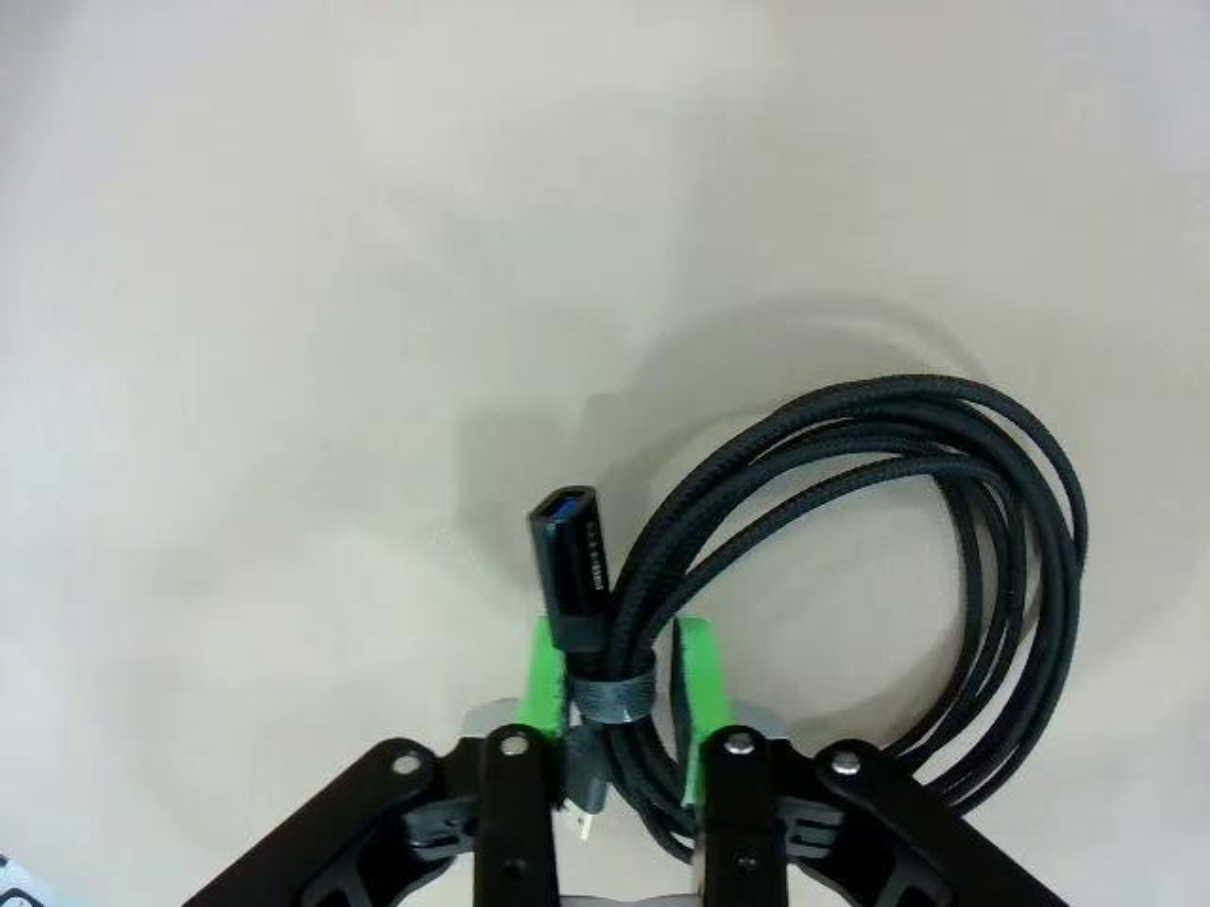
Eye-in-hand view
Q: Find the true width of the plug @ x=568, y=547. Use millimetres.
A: approx. 12 millimetres
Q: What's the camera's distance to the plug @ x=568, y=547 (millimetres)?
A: approx. 118 millimetres
